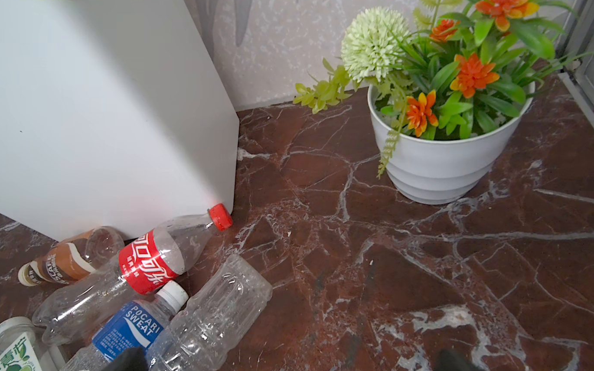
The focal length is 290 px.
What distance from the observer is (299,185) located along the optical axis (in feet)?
1.307

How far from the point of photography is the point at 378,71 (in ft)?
0.899

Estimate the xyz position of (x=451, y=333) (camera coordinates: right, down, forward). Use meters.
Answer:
(0.136, 0.123, 0.261)

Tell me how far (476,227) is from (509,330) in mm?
93

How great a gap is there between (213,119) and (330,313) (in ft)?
0.882

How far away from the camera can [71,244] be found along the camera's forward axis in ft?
1.173

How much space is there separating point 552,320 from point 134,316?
37.6cm

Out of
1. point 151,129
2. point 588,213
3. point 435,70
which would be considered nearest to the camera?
point 435,70

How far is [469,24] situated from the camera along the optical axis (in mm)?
201

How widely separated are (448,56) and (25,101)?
34.9cm

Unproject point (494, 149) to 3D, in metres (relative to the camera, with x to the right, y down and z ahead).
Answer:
(0.163, -0.027, 0.249)

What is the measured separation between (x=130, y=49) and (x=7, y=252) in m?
0.486

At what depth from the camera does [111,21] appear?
225mm

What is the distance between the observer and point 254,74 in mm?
516

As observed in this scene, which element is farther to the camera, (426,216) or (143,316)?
(426,216)

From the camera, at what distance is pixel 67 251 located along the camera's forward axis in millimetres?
355

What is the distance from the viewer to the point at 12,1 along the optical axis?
178mm

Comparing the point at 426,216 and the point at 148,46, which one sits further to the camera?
the point at 426,216

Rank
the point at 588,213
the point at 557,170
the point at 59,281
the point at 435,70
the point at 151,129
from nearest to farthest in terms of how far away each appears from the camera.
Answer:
the point at 435,70, the point at 151,129, the point at 588,213, the point at 557,170, the point at 59,281

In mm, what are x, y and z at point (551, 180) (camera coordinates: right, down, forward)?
(264, -5, 315)

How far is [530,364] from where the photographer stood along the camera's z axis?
23.7 centimetres

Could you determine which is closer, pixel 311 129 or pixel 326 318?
pixel 326 318

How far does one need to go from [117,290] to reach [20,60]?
0.747ft
